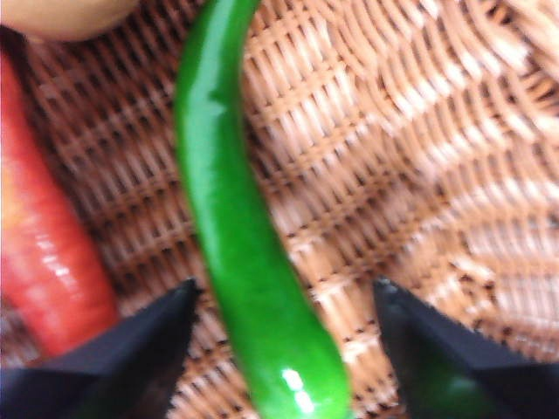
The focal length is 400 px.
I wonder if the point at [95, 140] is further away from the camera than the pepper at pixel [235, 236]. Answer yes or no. yes
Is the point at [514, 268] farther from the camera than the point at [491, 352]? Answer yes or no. yes
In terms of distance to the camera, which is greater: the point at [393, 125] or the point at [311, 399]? the point at [393, 125]
